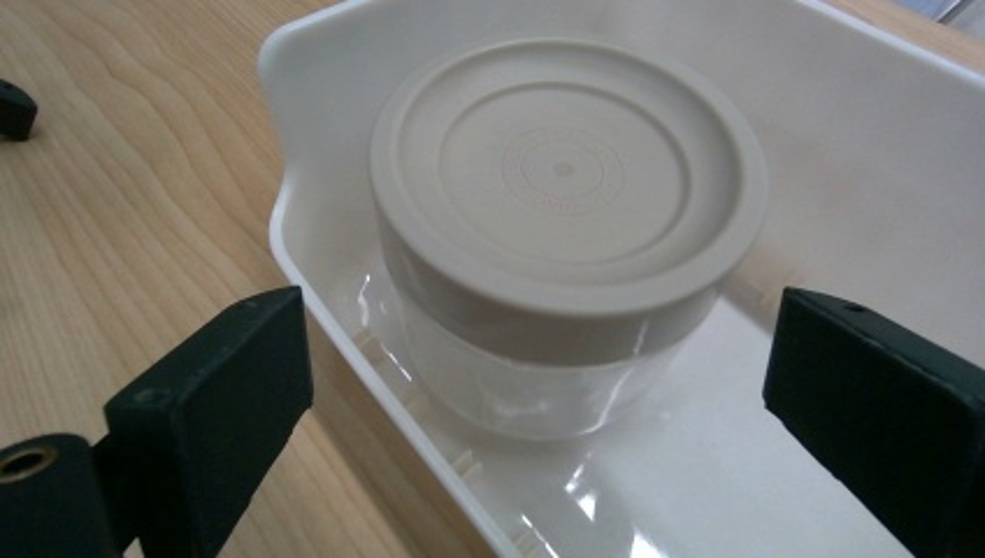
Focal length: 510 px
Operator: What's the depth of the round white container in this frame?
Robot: 10.2 cm.
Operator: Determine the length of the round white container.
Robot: 11.1 cm.
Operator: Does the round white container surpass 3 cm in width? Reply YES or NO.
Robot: YES.
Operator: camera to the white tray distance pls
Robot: 14.9 cm.
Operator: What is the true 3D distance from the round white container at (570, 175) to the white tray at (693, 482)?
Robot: 10.3 cm.
